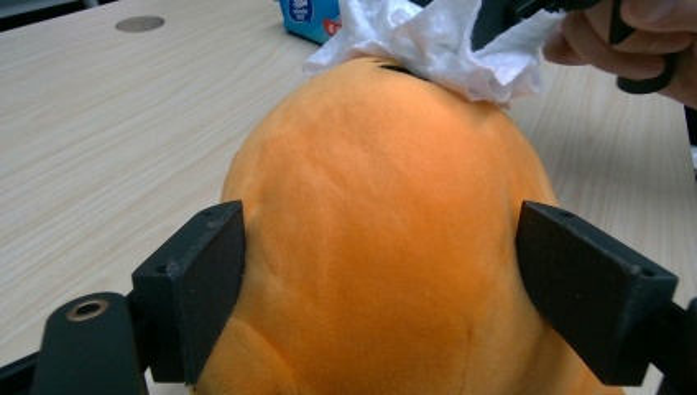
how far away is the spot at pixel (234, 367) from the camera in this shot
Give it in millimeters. 84 millimetres from the camera.
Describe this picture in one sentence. Two black gripper jaws hold a soft orange plush object above a light wood-grain table, while a hand with a black tool and a crumpled white cloth or tissue are at the top, near a blue packet.
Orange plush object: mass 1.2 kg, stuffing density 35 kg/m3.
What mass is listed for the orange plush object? 1.2 kg
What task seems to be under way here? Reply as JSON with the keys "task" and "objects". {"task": "holding a plush object while a white cloth or tissue is held against its top, possibly to wipe it", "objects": ["orange plush object", "white cloth or tissue"]}
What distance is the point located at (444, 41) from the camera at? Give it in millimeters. It's 114 millimetres away.
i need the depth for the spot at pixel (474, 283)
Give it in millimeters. Its depth is about 85 millimetres.
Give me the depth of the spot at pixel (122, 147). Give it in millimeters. Maybe 238 millimetres.
